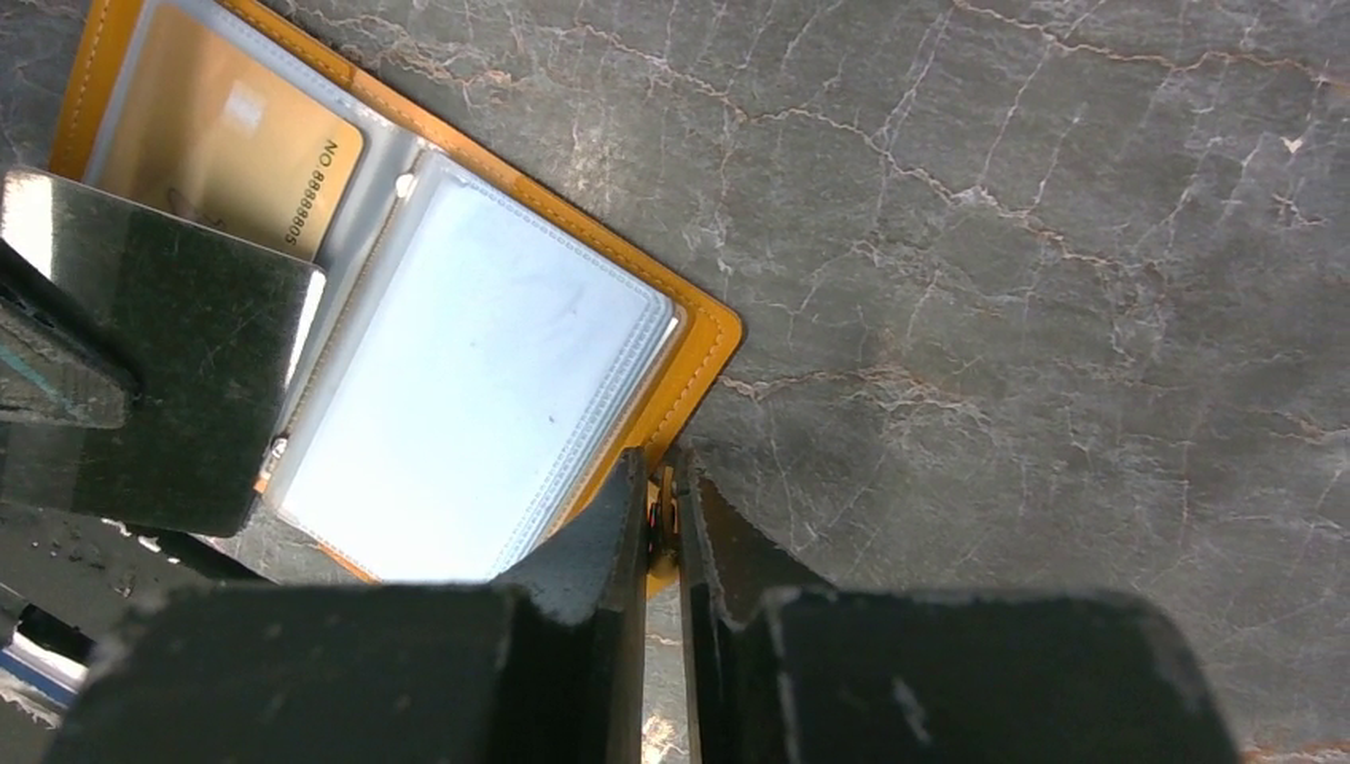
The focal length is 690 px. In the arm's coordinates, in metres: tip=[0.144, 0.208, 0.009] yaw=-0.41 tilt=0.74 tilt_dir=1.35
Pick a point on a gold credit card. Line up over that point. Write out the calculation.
Gold credit card: at (231, 152)
Going straight down, the gripper lands at: (667, 455)
Error right in the picture ~ -0.102 m
Error up in the picture ~ 0.068 m
Picture right, in the arm's axes = (cos(yaw), sin(yaw)) = (cos(-0.41), sin(-0.41)) = (0.917, -0.399)
Picture up, in the arm's axes = (-sin(yaw), cos(yaw)) = (0.399, 0.917)
Move = error right * picture right + error up * picture up = -0.102 * (0.917, -0.399) + 0.068 * (0.399, 0.917) = (-0.066, 0.103) m
Target = tip + move = (0.144, 0.208) + (-0.066, 0.103) = (0.078, 0.311) m
Distance to move = sqrt((-0.066)**2 + 0.103**2) = 0.122 m
Lined up already (within 0.02 m)? 0.122 >= 0.02, so no
